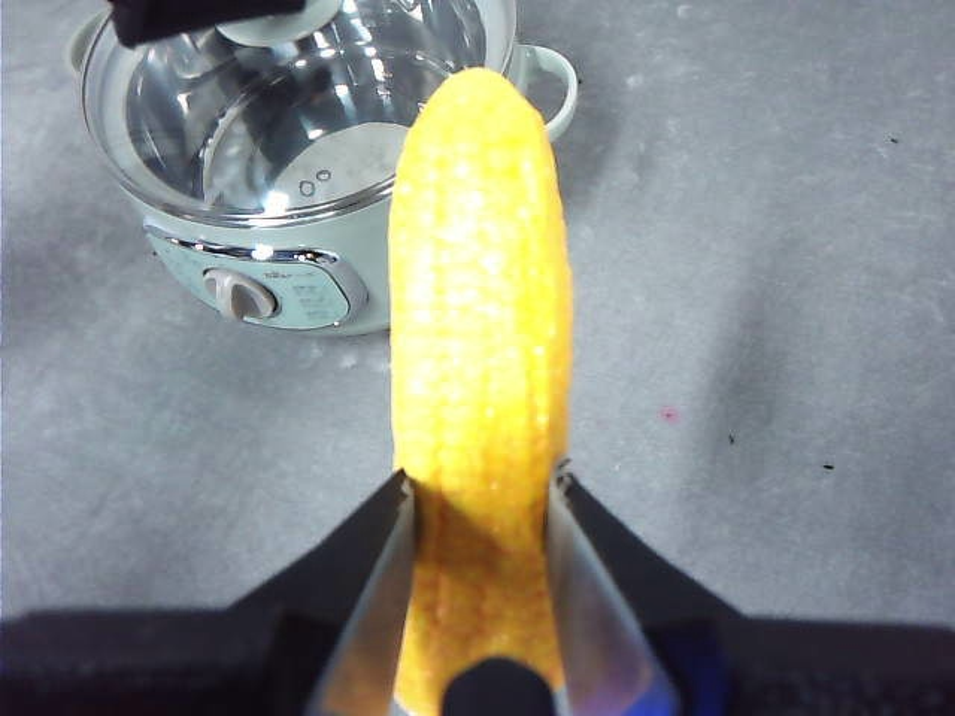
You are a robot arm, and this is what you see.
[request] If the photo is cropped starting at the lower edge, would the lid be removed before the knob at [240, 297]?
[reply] no
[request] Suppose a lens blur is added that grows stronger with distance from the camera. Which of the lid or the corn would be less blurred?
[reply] the corn
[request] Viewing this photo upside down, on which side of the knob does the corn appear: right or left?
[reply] left
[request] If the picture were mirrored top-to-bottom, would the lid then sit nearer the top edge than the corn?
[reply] no
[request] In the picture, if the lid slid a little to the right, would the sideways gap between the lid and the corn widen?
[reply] no
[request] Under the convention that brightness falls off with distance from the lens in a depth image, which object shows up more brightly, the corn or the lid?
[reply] the corn
